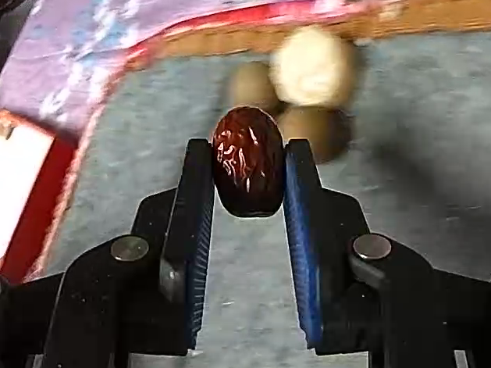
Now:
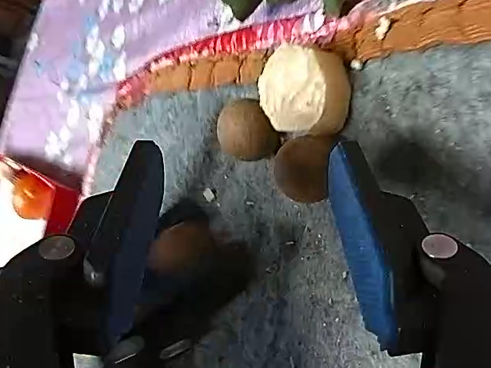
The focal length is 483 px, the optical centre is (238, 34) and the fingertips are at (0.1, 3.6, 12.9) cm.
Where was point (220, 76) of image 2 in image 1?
[235, 45]
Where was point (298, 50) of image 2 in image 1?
[315, 33]
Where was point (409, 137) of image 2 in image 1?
[403, 104]
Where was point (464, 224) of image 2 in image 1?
[443, 181]
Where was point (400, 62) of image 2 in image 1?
[401, 43]
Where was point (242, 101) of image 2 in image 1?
[253, 65]
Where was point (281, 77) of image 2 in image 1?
[296, 56]
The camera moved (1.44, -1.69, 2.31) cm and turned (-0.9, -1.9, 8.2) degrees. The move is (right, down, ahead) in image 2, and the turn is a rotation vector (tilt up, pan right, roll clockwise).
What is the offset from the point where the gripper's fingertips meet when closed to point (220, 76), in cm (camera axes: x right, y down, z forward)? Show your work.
In image 1: (235, 45)
Lens distortion: small
Corrected for the turn = (235, 45) rotated by (0.9, 1.9, -8.2) degrees = (252, 37)
Shift in y = 37 - 76 = -39 px
Pixels from centre = 37 - 34 = 3 px
Depth = (focal length * move down - pixels from centre * move ahead) / shift = (483 * (-1.69) - 3 * 2.31) / (-39) = (-816.27 - 6.93) / (-39) = -823.2 / (-39) = 21.1 cm
Right of the camera = (x - centre x) * depth / focal length = (220 - 238) * 21.1 / 483 = -0.8 cm
Down from the camera = (y - centre y) * depth / focal length = (76 - 34) * 21.1 / 483 = 1.8 cm
From the fingertips = (right, down, depth) - fingertips = (-0.8, 1.8, 21.1) - (0.1, 3.6, 12.9) = (-0.9, -1.8, 8.2) cm
Would the fingertips close on that exact spot? no
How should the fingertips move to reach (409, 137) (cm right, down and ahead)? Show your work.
In image 1: (403, 104)
Lens distortion: large, but it mostly cancels out here
Corrected for the turn = (403, 104) rotated by (0.9, 1.9, -8.2) degrees = (429, 71)
Shift in y = 71 - 137 = -66 px
Pixels from centre = 71 - 34 = 37 px
Depth = (focal length * move down - pixels from centre * move ahead) / shift = (483 * (-1.69) - 37 * 2.31) / (-66) = (-816.27 - 85.47) / (-66) = -901.74 / (-66) = 13.7 cm
Right of the camera ~ 5.2 cm
Down from the camera ~ 3.1 cm
From the fingertips = (right, down, depth) - fingertips = (5.2, 3.1, 13.7) - (0.1, 3.6, 12.9) = (5.1, -0.5, 0.8) cm
Would the fingertips close on that exact spot? no
